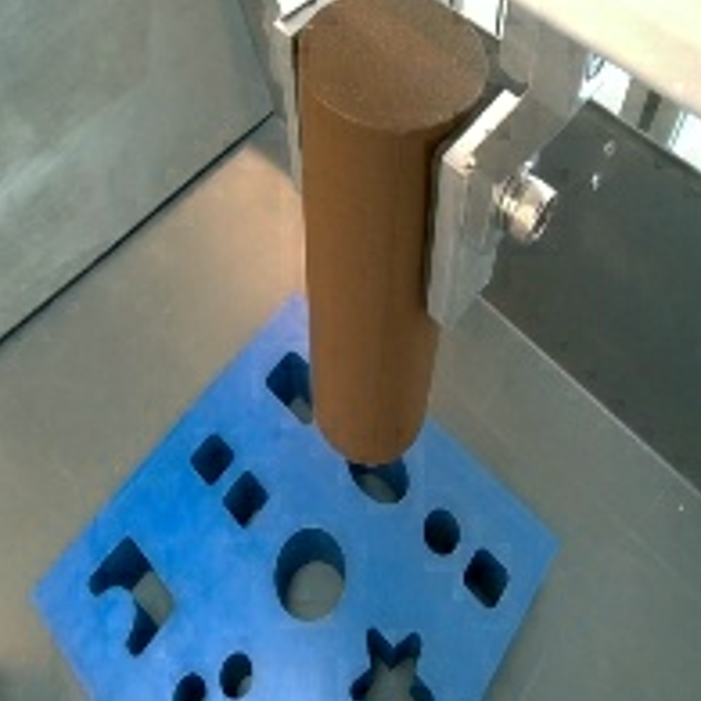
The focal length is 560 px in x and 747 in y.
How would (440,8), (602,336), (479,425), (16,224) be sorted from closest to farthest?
(440,8)
(602,336)
(479,425)
(16,224)

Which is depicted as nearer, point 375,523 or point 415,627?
point 415,627

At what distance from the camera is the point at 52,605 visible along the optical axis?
0.329m

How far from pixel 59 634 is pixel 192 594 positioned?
7.6 centimetres

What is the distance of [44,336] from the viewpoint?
474 mm

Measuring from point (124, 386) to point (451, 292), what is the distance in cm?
38.6

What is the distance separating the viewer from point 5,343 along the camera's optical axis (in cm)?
47.2

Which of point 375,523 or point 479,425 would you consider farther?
point 479,425

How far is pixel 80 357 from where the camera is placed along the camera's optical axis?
1.523ft

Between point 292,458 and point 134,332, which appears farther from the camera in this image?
point 134,332

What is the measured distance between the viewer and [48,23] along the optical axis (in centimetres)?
46.5

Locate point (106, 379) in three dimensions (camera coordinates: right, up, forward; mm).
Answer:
(-198, -17, 456)

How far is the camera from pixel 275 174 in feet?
1.815

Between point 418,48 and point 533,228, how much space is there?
38 millimetres

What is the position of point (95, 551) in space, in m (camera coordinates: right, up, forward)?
(-0.155, -0.092, 0.343)

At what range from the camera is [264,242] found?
1.689 ft

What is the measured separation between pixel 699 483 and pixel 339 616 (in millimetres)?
273

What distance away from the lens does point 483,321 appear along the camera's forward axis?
473 mm

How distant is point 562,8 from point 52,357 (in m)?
0.476

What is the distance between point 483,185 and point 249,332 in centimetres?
38.2

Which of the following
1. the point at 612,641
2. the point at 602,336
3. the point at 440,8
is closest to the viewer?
the point at 440,8

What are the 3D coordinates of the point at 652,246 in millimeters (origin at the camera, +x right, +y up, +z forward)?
(185, 48, 339)

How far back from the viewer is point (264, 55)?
566 mm
